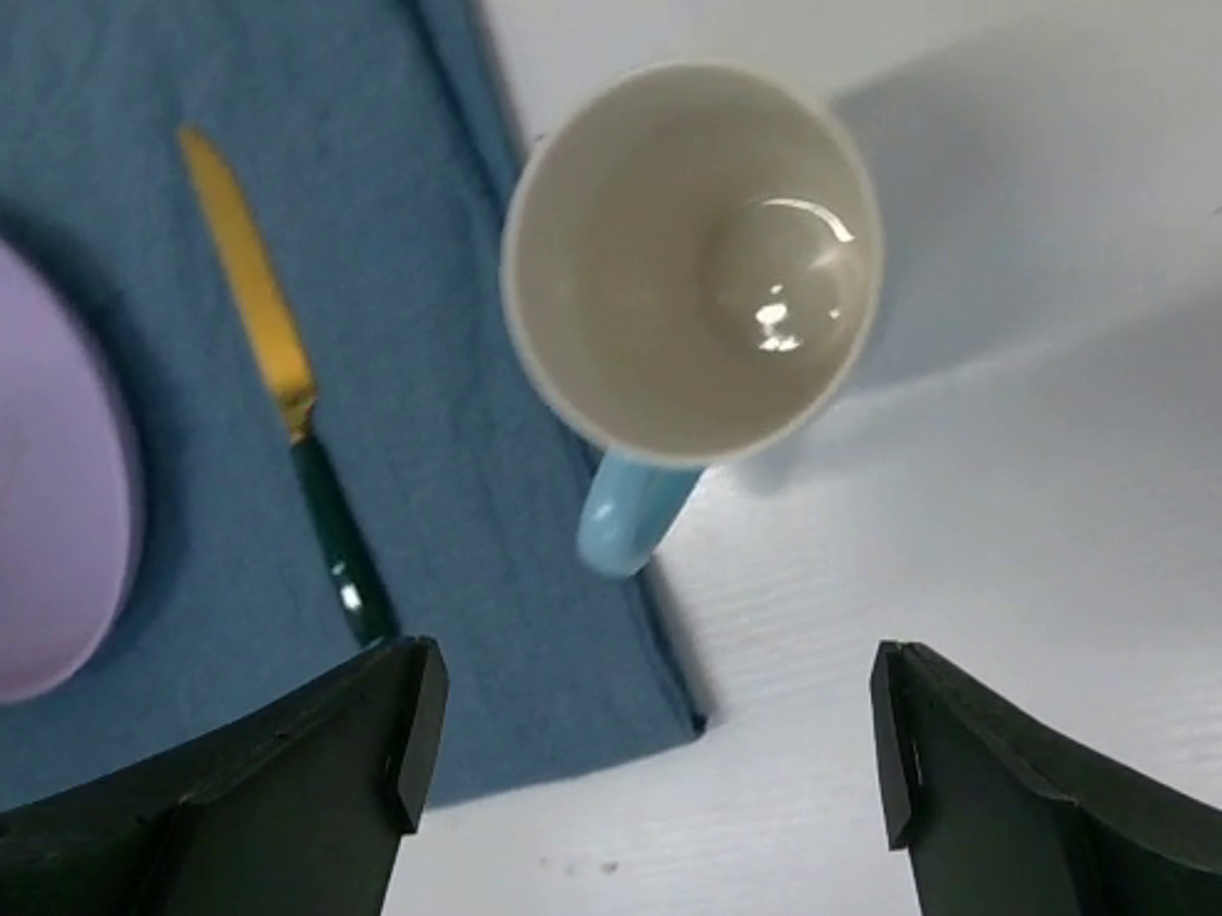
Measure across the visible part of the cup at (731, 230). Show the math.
True size: about 8.3 cm
Opposite edges: (544, 396), (844, 131)
Size in the image = sqrt((844 - 544)^2 + (396 - 131)^2) = 400 px
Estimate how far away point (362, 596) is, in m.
0.353
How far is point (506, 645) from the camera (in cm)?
34.4
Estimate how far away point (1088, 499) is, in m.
0.282
